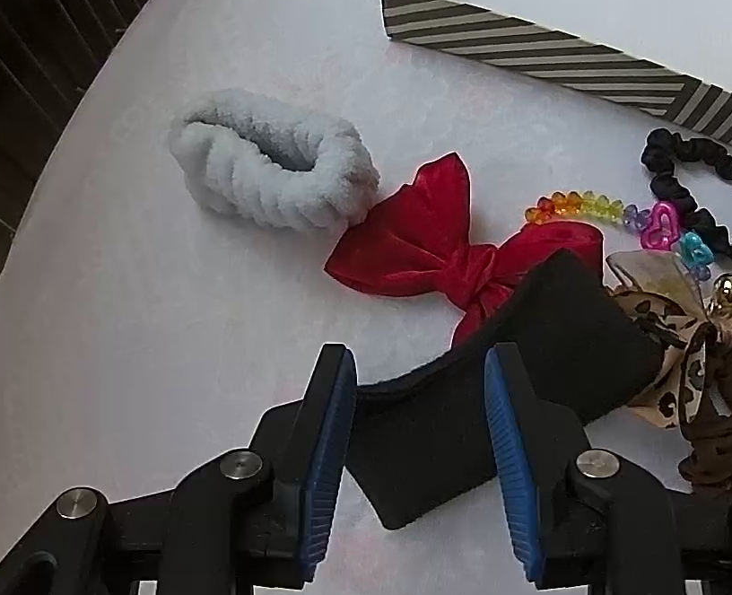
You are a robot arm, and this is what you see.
Find the depth of the spot at pixel x=719, y=255.
(A) 14.5 cm
(B) 21.0 cm
(C) 10.0 cm
(D) 6.9 cm
(B)
Give me the range from the camera to the spot at pixel x=185, y=249.
(A) 37.2 cm
(B) 60.2 cm
(C) 23.0 cm
(D) 97.3 cm
(C)
Order the black headband at x=576, y=342 and the red bow at x=422, y=242 by distance to the camera: which is closest?
(A) the black headband
(B) the red bow
(A)
What margin of depth does the spot at pixel x=440, y=133 have over the spot at pixel x=213, y=109?
(A) 31.0 cm
(B) 7.3 cm
(C) 15.1 cm
(D) 3.6 cm
(D)
how far is the spot at pixel x=213, y=109 from the red bow at x=422, y=242 in real life
(A) 9.7 cm
(B) 19.8 cm
(A)
